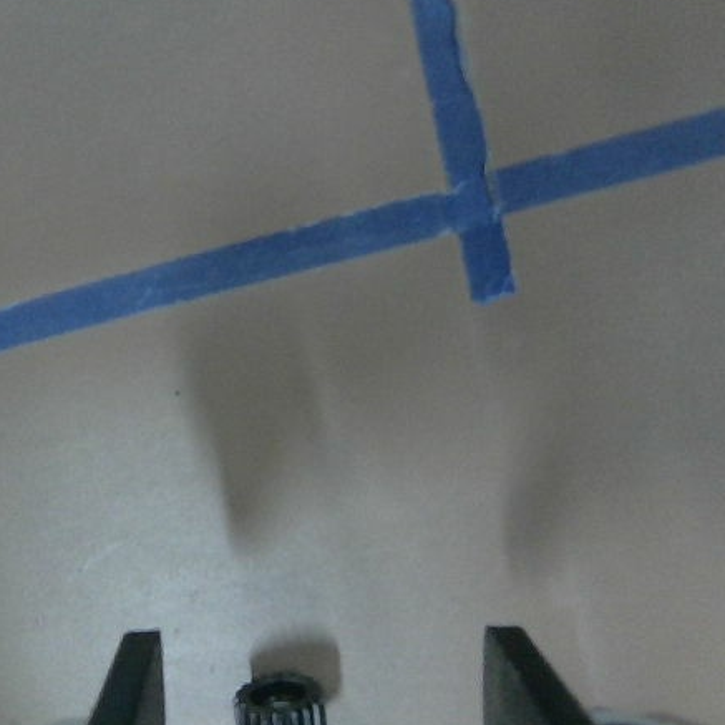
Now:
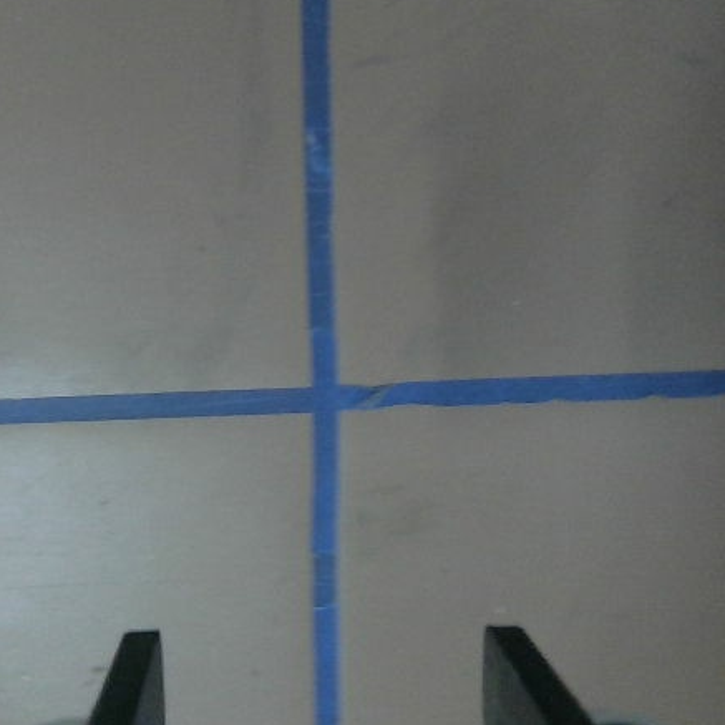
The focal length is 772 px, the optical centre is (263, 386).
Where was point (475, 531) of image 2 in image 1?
out of view
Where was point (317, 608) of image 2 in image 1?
out of view
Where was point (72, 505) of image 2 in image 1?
out of view
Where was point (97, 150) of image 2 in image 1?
out of view
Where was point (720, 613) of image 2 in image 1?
out of view
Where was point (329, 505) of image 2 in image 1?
out of view
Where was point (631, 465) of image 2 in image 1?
out of view
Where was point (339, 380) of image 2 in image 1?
out of view
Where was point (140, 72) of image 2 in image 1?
out of view
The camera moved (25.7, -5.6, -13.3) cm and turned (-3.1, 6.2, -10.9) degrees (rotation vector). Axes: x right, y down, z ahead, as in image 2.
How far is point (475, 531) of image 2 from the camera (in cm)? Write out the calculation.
Same point in image 1: out of view, so can't triangulate
Depth ~ 30.3 cm
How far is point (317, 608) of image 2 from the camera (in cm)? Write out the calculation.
Same point in image 1: out of view, so can't triangulate
Depth ~ 31.1 cm
